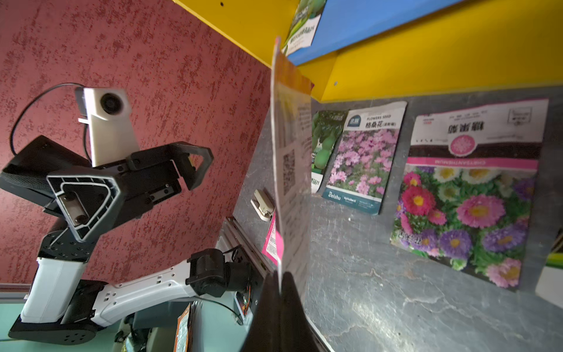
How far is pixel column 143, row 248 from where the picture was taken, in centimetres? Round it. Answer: Roughly 68 centimetres
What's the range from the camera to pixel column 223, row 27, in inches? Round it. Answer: Roughly 14 inches
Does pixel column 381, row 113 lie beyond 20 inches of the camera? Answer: No
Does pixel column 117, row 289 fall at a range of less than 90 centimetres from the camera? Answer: Yes
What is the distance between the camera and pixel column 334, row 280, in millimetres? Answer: Roughly 320 millimetres
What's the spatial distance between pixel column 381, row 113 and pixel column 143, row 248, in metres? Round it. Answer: Roughly 0.80 metres
